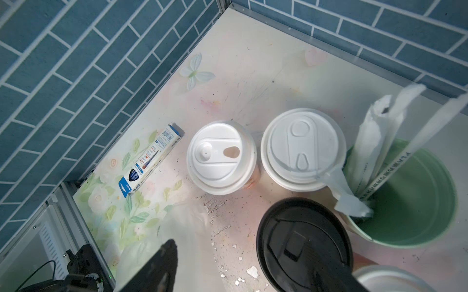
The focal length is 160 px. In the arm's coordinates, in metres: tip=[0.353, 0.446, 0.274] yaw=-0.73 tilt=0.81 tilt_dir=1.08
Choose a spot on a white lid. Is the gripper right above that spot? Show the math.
White lid: pixel (220, 173)
Going straight down, the gripper lands at: (255, 229)
Error right in the picture ≈ -0.040 m
Error up in the picture ≈ 0.055 m
Picture right, in the arm's axes = (cos(yaw), sin(yaw)) = (cos(-0.73), sin(-0.73)) = (0.745, -0.667)
Picture up, in the arm's axes = (-sin(yaw), cos(yaw)) = (0.667, 0.745)
Move = error right * picture right + error up * picture up = -0.040 * (0.745, -0.667) + 0.055 * (0.667, 0.745) = (0.007, 0.068) m
New position = tip + move = (0.353, 0.446) + (0.007, 0.068) = (0.360, 0.514) m
Distance to move = sqrt(0.007^2 + 0.068^2) = 0.068 m
Lined up (within 0.02 m)? 0.068 >= 0.02, so no
